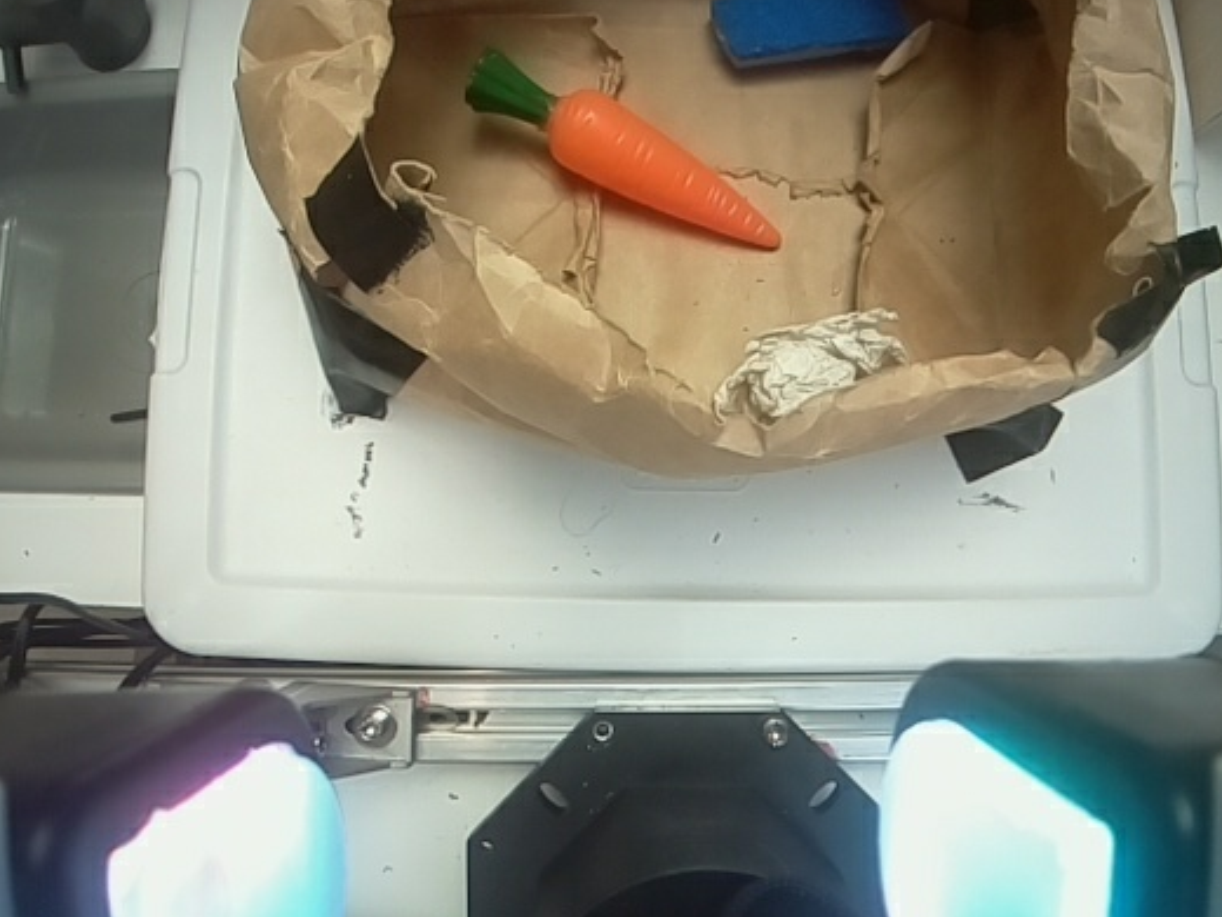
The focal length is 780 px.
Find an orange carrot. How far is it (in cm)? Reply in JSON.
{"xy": [605, 144], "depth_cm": 26.9}
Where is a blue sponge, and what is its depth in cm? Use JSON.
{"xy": [830, 15], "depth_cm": 28.4}
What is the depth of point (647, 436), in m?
0.176
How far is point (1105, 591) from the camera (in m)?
0.275
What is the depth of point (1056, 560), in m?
0.277
